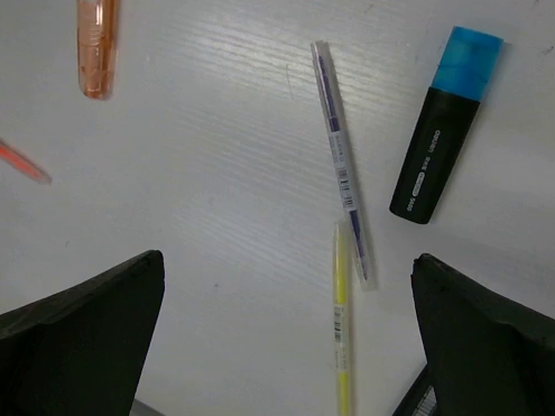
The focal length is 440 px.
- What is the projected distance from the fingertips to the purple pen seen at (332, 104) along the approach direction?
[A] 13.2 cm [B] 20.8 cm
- [A] 13.2 cm
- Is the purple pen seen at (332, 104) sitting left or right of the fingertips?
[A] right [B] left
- [A] right
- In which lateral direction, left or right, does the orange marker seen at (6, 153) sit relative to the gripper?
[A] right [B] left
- [B] left
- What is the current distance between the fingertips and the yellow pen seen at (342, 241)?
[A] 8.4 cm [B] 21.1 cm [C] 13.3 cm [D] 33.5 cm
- [C] 13.3 cm
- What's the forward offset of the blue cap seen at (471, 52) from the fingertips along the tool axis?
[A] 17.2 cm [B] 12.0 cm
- [B] 12.0 cm
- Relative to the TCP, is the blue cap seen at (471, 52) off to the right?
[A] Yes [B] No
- [A] Yes
